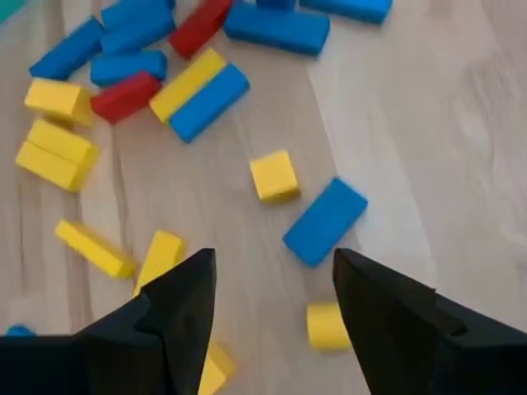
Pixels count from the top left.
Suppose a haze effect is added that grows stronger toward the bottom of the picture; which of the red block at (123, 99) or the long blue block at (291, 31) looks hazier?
the red block
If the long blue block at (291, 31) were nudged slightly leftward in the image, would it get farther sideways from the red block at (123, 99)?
no
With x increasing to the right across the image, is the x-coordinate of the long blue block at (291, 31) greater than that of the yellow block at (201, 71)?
yes
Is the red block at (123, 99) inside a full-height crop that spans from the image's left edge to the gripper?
yes
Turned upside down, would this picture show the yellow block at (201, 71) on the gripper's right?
yes
